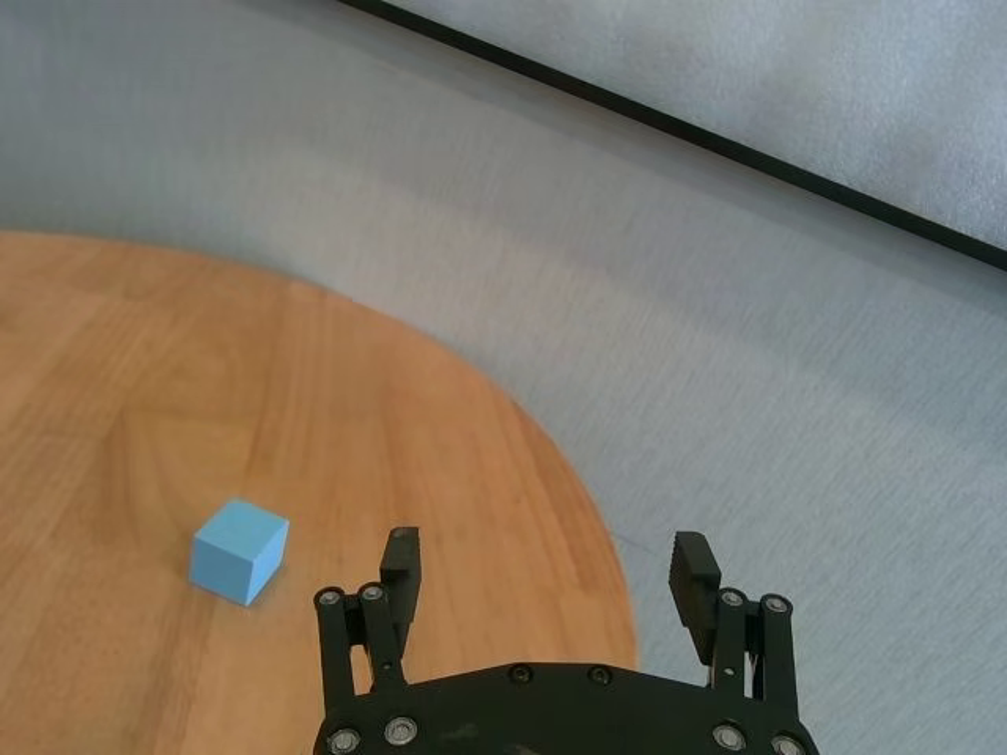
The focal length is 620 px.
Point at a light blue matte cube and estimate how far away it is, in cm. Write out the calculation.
Position in the image: (239, 546)
Edge pixels: (196, 531), (275, 567)
Apparent span = sqrt((275 - 196)^2 + (567 - 531)^2) = 87 px
Physical span ≈ 4.0 cm
Depth = focal length * physical span / apparent span = 620 * 4.0 / 87 = 28.5 cm
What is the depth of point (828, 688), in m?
0.611
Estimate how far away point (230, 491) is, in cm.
33.7
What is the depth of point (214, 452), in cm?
35.9
